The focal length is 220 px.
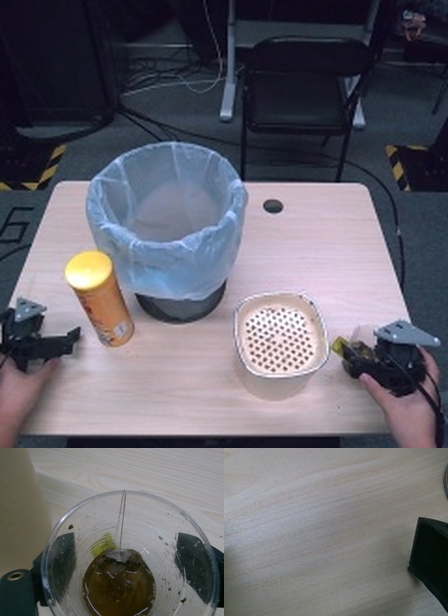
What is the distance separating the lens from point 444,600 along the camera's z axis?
0.080 metres

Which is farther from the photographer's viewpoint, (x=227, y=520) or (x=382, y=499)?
(x=382, y=499)

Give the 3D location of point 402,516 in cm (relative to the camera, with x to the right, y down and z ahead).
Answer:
(3.3, -0.8, 11.9)

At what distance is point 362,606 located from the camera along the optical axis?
0.097m

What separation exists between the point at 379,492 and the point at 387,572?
0.043m

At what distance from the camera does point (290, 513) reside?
0.357ft

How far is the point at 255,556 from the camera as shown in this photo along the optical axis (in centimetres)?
9.7

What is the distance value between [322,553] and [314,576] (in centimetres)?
1.1

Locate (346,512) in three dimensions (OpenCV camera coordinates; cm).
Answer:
(0.5, -1.0, 11.4)

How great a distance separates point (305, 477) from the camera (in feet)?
0.392

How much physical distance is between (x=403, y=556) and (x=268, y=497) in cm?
7.1

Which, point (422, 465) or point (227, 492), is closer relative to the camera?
point (227, 492)

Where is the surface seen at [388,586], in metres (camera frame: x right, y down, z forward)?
(0.022, 0.024, 0.103)

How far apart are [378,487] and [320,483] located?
31 millimetres

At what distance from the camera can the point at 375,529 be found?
0.371 ft

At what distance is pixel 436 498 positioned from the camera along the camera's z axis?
0.416 feet

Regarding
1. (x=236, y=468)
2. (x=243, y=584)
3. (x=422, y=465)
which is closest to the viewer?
(x=243, y=584)

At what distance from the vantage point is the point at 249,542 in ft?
0.325

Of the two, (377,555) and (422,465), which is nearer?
(377,555)

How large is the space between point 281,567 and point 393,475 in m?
0.080

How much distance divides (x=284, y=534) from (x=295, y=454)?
0.051 m

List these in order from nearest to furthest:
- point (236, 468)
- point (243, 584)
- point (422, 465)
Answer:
point (243, 584) → point (236, 468) → point (422, 465)

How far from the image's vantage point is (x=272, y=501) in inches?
4.32
